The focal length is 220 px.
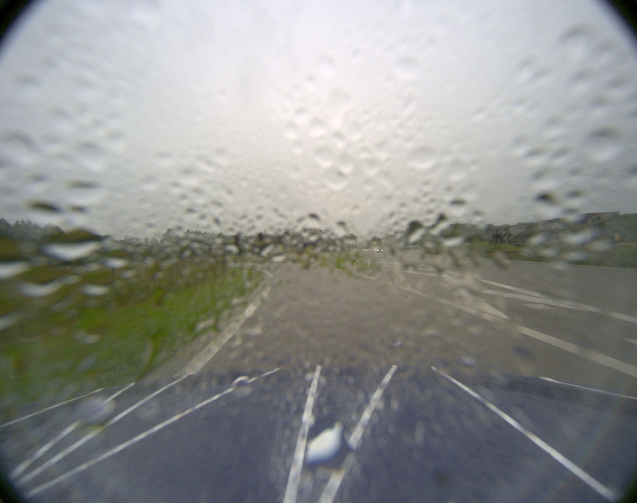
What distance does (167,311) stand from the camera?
7297 millimetres

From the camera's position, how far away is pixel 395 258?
32.3m

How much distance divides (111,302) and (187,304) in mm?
2132

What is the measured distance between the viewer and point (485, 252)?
78.2ft

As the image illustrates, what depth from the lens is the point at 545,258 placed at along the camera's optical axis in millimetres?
15843

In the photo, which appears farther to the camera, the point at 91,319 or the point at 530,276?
the point at 530,276

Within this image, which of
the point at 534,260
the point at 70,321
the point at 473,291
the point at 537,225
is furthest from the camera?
the point at 537,225

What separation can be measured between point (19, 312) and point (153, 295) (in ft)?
10.3

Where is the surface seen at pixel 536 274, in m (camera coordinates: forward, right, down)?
(10.71, 10.35, 0.98)

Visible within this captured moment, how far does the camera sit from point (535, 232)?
27.5 metres

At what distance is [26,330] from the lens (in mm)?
4943

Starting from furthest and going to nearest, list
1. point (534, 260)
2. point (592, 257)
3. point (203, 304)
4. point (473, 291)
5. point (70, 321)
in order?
1. point (534, 260)
2. point (592, 257)
3. point (203, 304)
4. point (473, 291)
5. point (70, 321)

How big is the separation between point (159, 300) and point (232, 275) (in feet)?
31.0

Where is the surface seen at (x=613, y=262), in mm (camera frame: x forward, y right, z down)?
(11538, 15167, 444)

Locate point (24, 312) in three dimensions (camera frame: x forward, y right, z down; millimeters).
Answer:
(5083, -6713, 1335)

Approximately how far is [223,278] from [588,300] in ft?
57.0

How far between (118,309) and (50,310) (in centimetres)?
160

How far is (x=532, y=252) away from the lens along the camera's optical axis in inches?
710

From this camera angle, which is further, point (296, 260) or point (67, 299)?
point (296, 260)

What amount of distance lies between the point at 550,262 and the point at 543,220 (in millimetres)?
15730

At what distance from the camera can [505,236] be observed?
3317 cm

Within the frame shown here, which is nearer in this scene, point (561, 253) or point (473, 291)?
point (473, 291)

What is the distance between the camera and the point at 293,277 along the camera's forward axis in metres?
15.0
